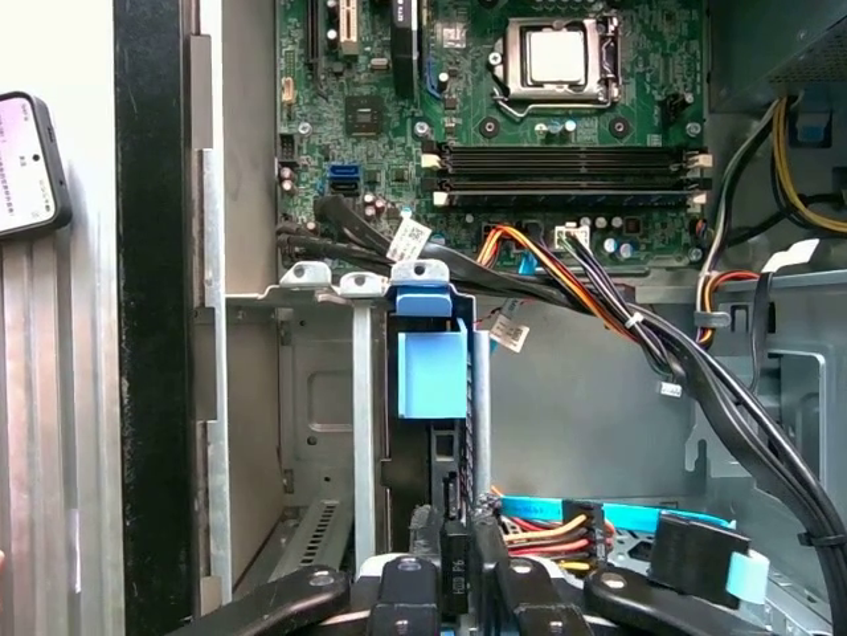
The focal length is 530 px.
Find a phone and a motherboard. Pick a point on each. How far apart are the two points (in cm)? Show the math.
Phone: pixel (33, 186), depth ≈ 29.5 cm
Motherboard: pixel (545, 118), depth ≈ 29.8 cm
Gap in the image plane ≈ 29.5 cm
Depth gap = 29.8 − 29.5 = 0.3 cm
Distance = √(gap in the image plane² + depth gap²) = √(29.5² + 0.3²) = 29.5 cm
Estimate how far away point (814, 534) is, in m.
0.190
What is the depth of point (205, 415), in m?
0.145
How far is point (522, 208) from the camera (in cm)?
29.2
